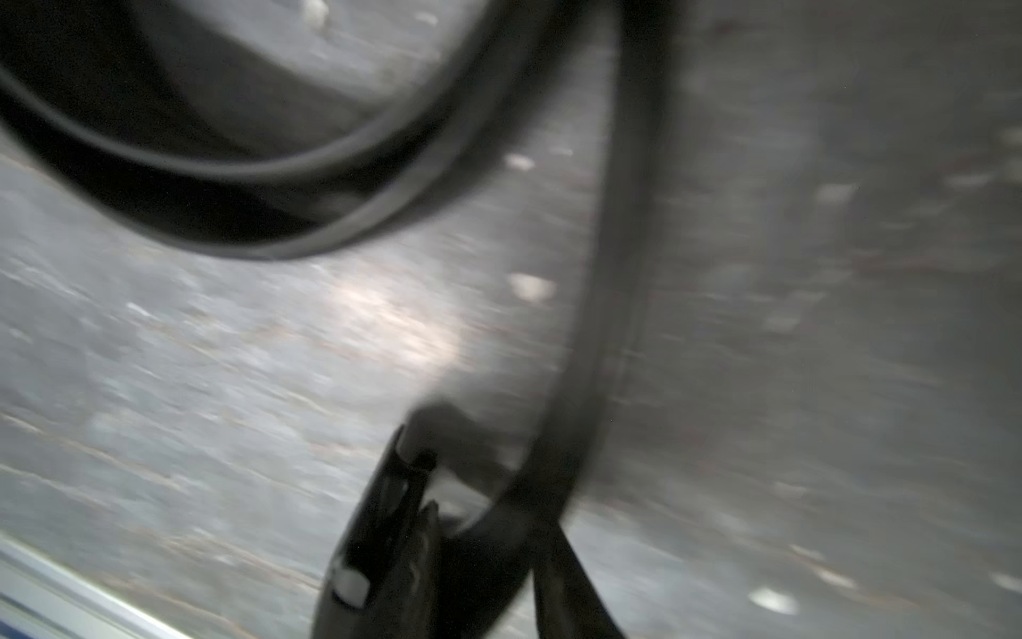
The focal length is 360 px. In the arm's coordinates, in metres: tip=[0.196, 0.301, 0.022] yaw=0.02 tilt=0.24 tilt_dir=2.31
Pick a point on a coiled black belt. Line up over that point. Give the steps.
Coiled black belt: at (93, 109)
Spot straight below the gripper: (505, 485)
Error right in the image ≈ -0.098 m
Error up in the image ≈ 0.096 m
Image right, in the arm's axes = (cos(yaw), sin(yaw)) = (cos(0.02), sin(0.02)) = (1.000, 0.020)
Image up, in the arm's axes = (-sin(yaw), cos(yaw)) = (-0.020, 1.000)
Move = error right × image right + error up × image up = -0.098 × (1.000, 0.020) + 0.096 × (-0.020, 1.000) = (-0.100, 0.094) m
Target = tip + move = (0.196, 0.301) + (-0.100, 0.094) = (0.096, 0.395) m
Distance to move = √((-0.100)² + 0.094²) = 0.137 m
Already lined up (within 0.02 m)? 0.137 ≥ 0.02, so no
